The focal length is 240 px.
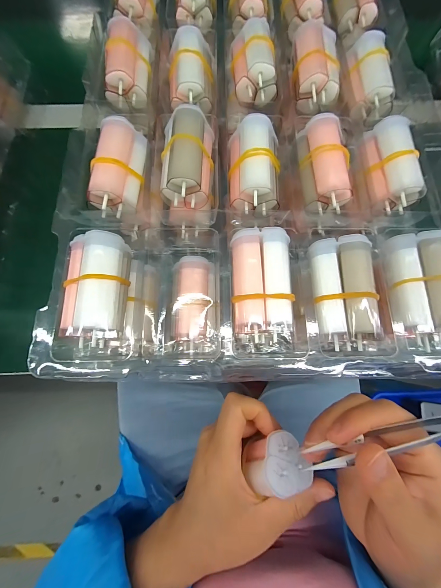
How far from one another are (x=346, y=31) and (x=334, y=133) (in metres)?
0.148

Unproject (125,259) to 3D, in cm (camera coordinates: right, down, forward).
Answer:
(-6.4, -2.3, 16.6)

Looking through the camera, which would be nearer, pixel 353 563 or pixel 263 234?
pixel 263 234

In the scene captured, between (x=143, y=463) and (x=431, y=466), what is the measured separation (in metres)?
0.335

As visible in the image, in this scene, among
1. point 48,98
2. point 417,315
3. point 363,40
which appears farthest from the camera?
point 48,98

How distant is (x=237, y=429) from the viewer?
0.554 ft

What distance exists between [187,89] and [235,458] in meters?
0.281

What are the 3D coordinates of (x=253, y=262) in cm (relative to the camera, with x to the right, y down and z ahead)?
(2.0, -1.9, 15.1)

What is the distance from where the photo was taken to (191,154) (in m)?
0.172

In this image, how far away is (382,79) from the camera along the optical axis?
0.199m

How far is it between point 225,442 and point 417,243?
0.182 m

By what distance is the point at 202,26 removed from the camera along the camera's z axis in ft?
0.776

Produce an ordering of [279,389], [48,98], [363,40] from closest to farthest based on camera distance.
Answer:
[363,40]
[48,98]
[279,389]

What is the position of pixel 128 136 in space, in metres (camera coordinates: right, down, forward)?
(-0.068, -0.116, 0.180)

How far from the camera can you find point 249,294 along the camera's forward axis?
14.5 cm

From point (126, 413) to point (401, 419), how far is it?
366mm

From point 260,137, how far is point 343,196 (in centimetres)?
7.4

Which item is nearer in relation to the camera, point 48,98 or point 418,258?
point 418,258

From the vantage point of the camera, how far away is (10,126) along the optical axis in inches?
11.44

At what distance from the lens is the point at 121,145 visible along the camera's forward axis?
0.576ft

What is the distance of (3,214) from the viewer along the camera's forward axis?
0.867 feet

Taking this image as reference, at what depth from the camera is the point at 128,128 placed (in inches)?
7.07
